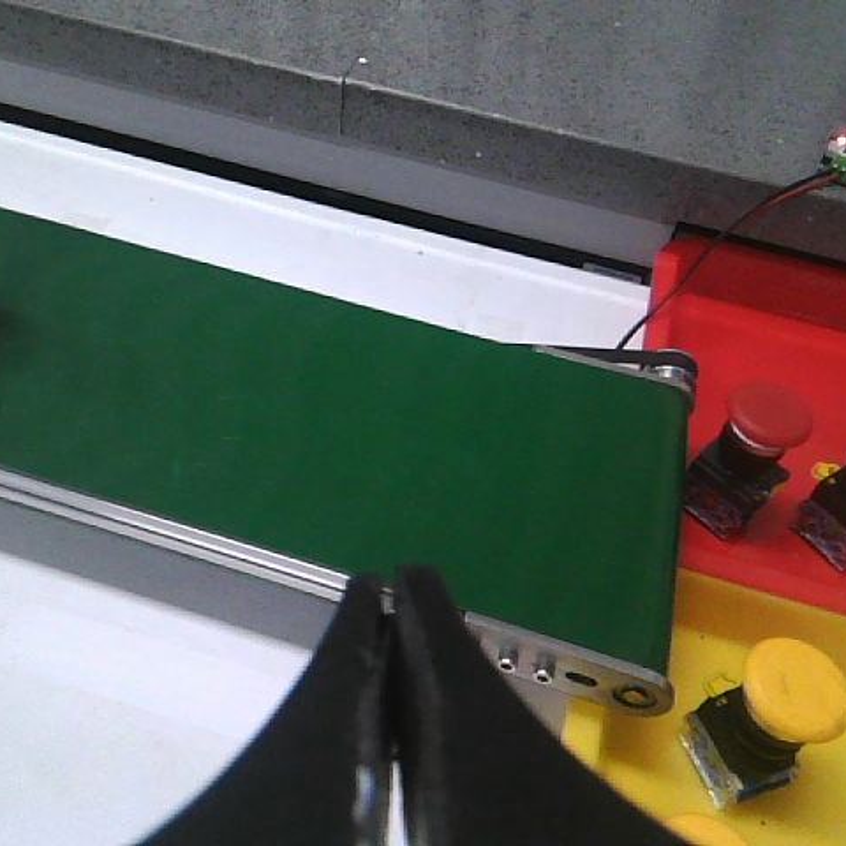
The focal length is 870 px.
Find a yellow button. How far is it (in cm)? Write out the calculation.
Location: (799, 695)
Endpoints: (797, 640), (797, 742)
Apparent size = 742 - 640 = 102 px
Actual size ≈ 3.6 cm
Depth = focal length · actual size / apparent size = 870 · 3.6 / 102 = 30.7 cm
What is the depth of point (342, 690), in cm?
8.2
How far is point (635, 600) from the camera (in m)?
0.332
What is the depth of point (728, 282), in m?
0.548
